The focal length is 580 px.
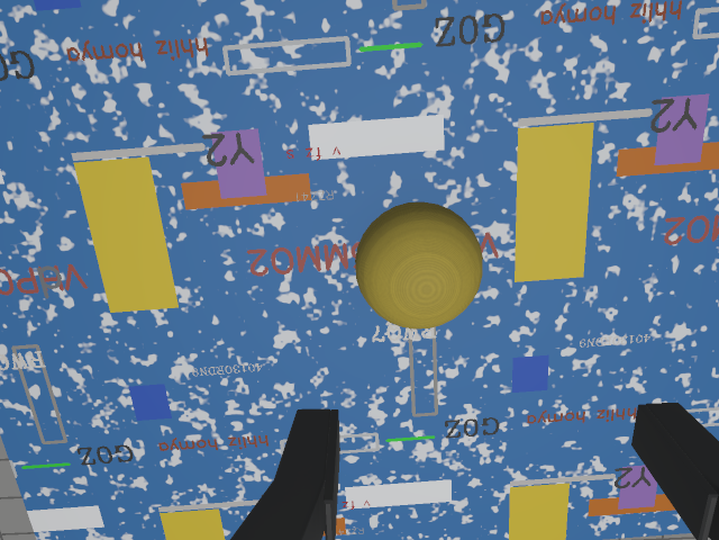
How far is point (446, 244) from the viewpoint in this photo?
0.177m

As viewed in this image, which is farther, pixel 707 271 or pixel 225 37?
pixel 707 271

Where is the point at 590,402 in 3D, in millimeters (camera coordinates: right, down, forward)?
(96, 55, 243)

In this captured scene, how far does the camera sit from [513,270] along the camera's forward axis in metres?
0.221

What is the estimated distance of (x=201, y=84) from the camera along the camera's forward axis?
0.641 feet

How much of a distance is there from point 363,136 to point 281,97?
0.031 metres

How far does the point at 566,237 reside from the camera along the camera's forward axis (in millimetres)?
217

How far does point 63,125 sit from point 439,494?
8.28 inches

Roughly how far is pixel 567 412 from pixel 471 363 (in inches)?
1.91

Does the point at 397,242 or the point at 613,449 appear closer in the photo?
the point at 397,242

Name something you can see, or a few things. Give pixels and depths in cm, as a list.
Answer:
- ball [419, 264]: 17.5 cm

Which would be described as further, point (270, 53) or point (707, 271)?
point (707, 271)

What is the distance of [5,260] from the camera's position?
215 mm

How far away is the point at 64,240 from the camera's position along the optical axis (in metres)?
0.213

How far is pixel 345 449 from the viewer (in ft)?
0.815

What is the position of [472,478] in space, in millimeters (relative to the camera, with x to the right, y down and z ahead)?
(49, 91, 255)

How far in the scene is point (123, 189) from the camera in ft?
0.680

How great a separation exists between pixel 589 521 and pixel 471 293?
0.493 feet
